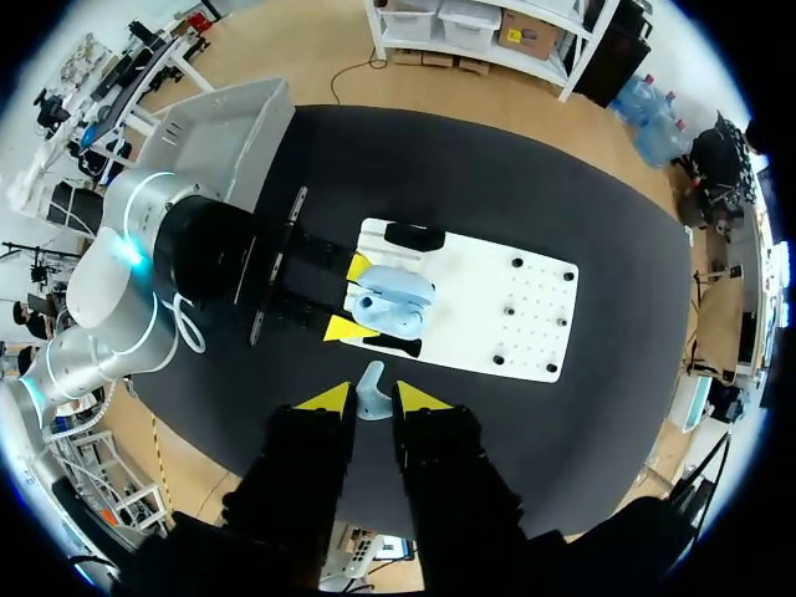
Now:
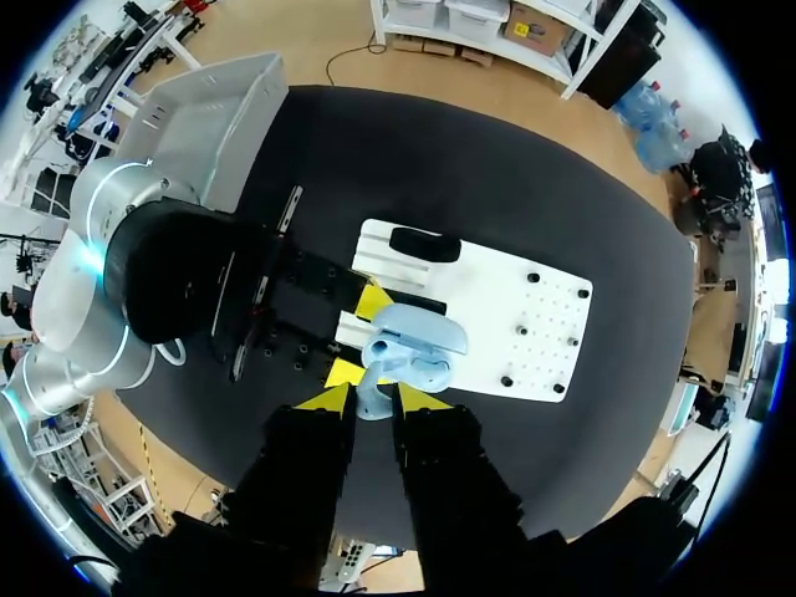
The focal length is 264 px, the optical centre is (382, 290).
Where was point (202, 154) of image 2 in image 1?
[220, 167]
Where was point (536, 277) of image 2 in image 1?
[520, 262]
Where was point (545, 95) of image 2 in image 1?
[543, 98]
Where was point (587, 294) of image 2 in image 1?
[573, 276]
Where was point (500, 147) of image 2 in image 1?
[483, 149]
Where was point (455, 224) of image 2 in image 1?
[444, 219]
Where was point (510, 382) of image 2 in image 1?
[502, 360]
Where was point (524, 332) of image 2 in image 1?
[511, 313]
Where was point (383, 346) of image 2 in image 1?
[369, 301]
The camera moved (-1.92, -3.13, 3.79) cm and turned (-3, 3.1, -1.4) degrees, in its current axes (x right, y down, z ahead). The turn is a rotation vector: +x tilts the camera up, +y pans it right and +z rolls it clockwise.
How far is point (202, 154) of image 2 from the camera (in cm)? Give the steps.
Match in image 1: (220, 167)
Lens distortion: too large to triangulate
Estimated depth ≈ 31.0 cm
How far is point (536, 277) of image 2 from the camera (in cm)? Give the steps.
Match in image 1: (520, 262)
Lens distortion: too large to triangulate
Estimated depth ≈ 25.5 cm
